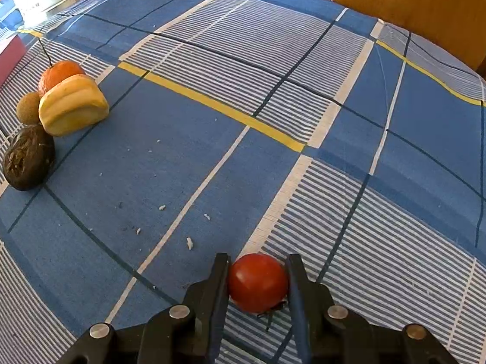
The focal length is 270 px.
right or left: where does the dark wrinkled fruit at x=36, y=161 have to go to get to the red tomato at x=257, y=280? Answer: right
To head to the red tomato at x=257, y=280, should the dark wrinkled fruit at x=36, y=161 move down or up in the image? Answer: down
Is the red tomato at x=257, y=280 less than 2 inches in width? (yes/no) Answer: yes
